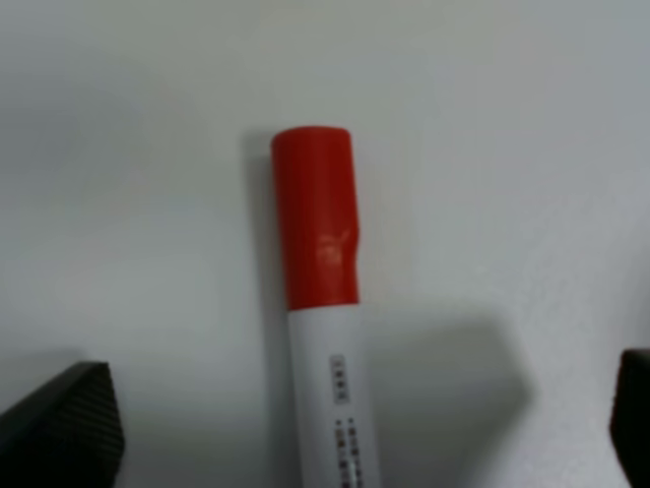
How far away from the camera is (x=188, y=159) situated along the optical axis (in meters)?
0.13

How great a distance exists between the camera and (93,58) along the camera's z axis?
13.4cm

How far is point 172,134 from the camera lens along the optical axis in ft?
0.44

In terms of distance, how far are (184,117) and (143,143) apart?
0.034ft

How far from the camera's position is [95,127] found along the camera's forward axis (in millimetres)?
132

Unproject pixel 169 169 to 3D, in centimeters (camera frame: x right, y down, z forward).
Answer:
(-3.5, -1.7, 13.3)

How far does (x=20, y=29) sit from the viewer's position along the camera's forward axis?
0.435 ft

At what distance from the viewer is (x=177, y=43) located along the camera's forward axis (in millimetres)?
138

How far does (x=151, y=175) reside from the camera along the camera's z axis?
0.13m

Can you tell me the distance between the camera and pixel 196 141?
0.443 ft

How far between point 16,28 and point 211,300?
7.1 centimetres

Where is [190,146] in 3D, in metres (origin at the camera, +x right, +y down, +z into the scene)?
(-0.031, -0.022, 0.135)

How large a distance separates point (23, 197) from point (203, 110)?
4.1 cm

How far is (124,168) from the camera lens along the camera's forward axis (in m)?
0.13

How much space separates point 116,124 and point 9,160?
0.02 m

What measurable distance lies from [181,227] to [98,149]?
0.02 m

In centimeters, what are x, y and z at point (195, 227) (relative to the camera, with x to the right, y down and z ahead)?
(-2.9, -0.4, 13.2)
